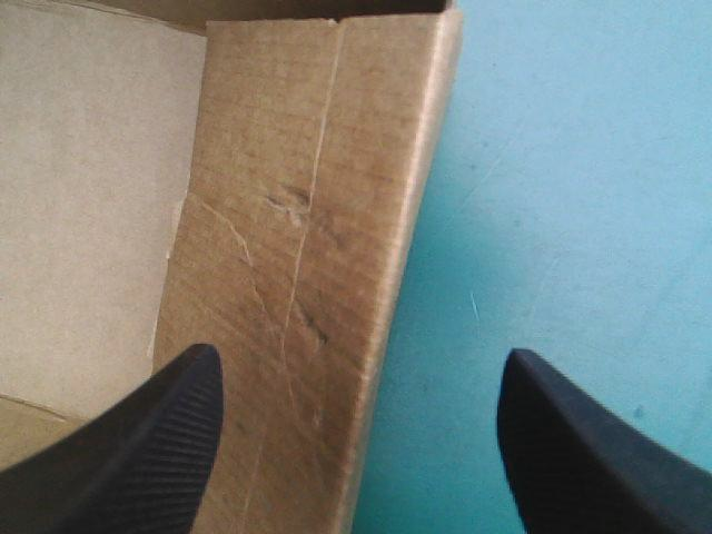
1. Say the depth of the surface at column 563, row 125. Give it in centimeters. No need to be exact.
The depth is 21 cm.
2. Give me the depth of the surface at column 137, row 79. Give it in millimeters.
I'd estimate 223 mm.
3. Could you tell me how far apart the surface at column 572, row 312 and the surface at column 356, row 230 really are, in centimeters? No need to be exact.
It's about 13 cm.
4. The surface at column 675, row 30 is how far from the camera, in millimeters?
I'd say 205 mm.
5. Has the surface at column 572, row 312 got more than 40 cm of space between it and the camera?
nope
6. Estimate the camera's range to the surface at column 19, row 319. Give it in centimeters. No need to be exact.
That's 24 cm.
